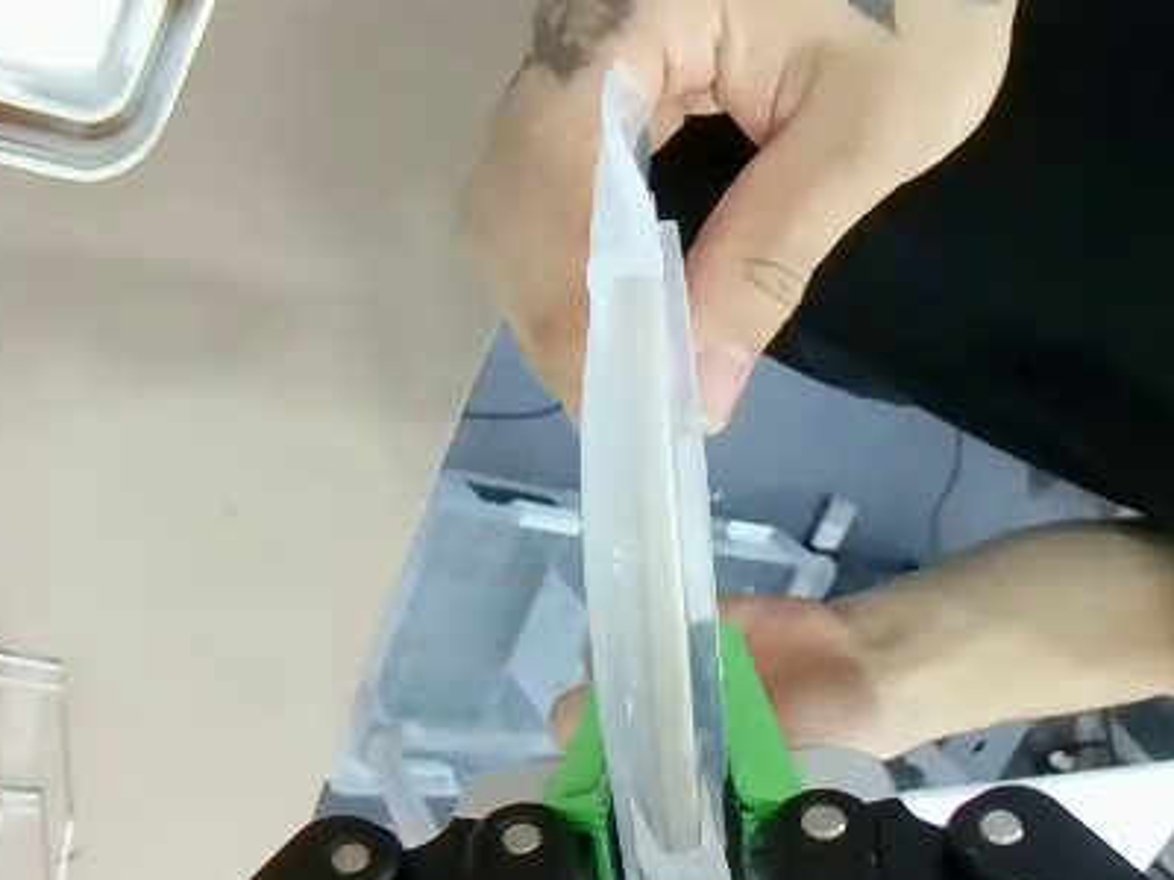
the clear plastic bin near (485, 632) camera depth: 1689mm.
